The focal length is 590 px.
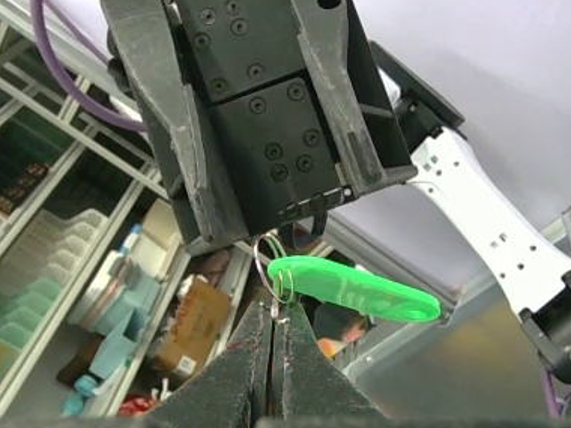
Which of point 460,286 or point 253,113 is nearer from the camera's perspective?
point 253,113

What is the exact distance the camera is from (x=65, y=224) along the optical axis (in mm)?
2577

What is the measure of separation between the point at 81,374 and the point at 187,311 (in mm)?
468

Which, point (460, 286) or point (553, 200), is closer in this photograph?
point (553, 200)

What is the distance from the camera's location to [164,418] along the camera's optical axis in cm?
7.8

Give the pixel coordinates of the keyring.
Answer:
(271, 251)

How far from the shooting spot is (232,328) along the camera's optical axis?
2561 mm

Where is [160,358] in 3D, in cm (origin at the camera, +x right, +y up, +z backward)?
(-47.7, -55.0, -223.8)

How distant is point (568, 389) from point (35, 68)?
104.34 inches

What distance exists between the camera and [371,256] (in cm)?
81.4

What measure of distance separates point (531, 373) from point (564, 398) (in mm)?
64

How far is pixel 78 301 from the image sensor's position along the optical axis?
225.8cm

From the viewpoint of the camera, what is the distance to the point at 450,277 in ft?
2.780

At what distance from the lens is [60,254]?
7.983 feet

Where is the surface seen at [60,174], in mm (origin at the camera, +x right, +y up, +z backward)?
(-946, 163, -2517)

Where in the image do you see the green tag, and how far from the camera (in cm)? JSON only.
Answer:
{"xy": [352, 287], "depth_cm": 15.1}

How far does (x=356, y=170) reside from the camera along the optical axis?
14.7 centimetres

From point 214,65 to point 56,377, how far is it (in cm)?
240.1

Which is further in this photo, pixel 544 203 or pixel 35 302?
pixel 35 302
